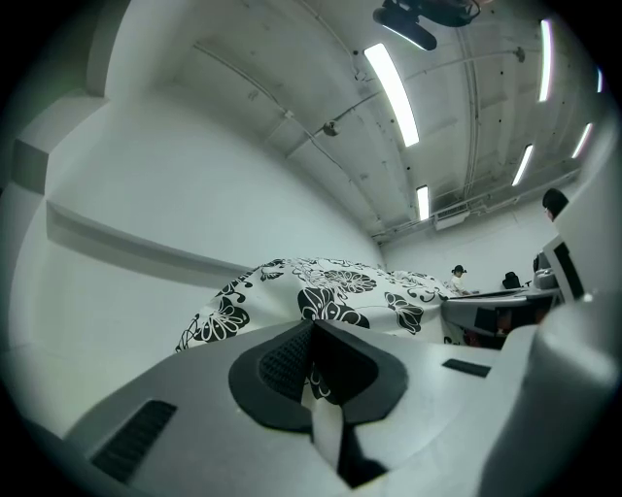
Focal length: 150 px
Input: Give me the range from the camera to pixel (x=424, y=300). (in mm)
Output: Around 152 millimetres.
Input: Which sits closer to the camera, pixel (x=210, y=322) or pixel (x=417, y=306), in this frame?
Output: Pixel (x=210, y=322).
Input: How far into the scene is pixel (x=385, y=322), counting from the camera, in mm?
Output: Around 130 millimetres.
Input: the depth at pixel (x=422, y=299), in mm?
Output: Around 153 millimetres.
